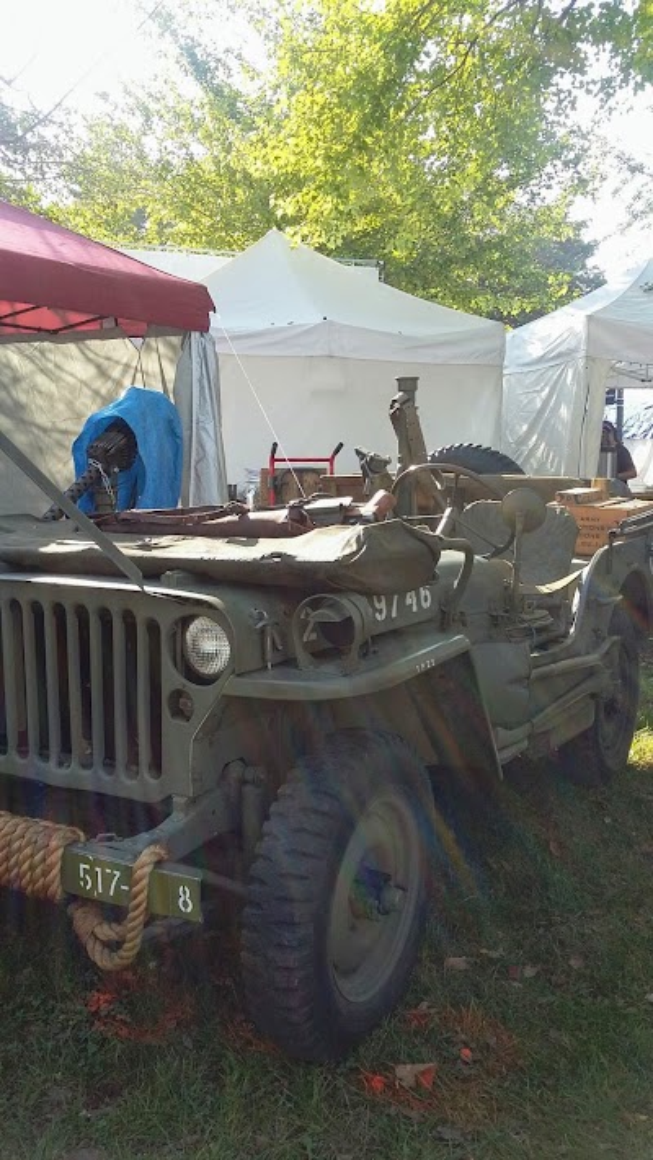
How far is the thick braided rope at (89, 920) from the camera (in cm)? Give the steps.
Endpoints: (72, 928), (166, 859)
Real span ≈ 28.3 cm
Span in the image = sqrt((166 - 72)^2 + (928 - 859)^2) = 117 px
Focal length ≈ 1050 px
Depth = focal length * real span / span in the image = 1050 * 28.3 / 117 = 254.0 cm
